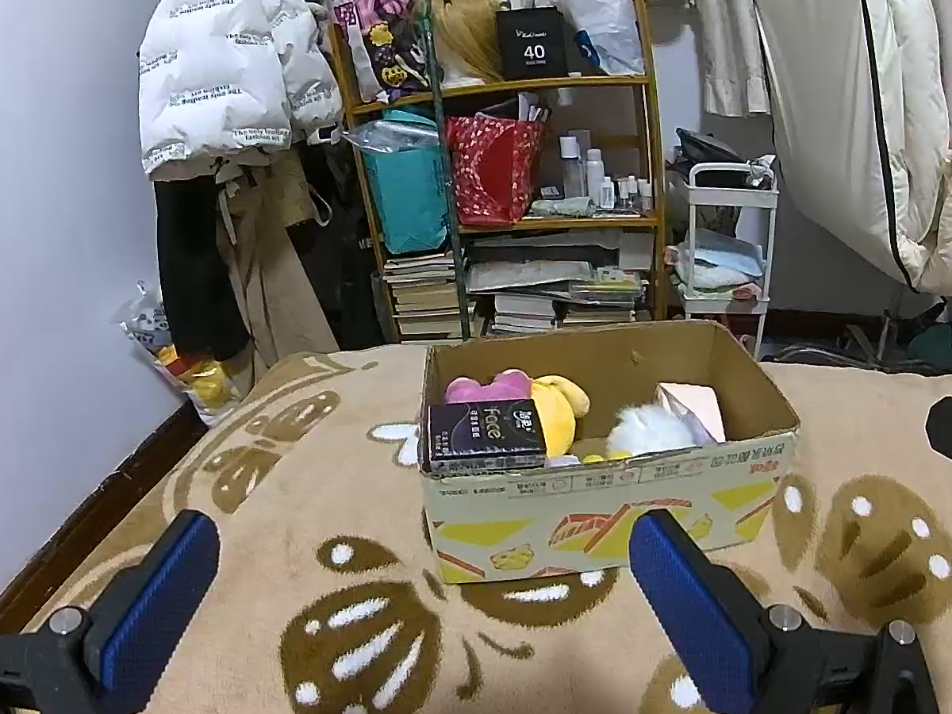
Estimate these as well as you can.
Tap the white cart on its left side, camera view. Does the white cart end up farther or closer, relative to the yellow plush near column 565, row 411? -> farther
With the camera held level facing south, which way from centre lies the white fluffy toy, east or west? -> west
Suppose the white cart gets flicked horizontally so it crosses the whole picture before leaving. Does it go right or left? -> left
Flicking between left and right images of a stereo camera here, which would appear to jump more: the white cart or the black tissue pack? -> the black tissue pack
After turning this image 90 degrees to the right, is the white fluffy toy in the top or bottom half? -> bottom
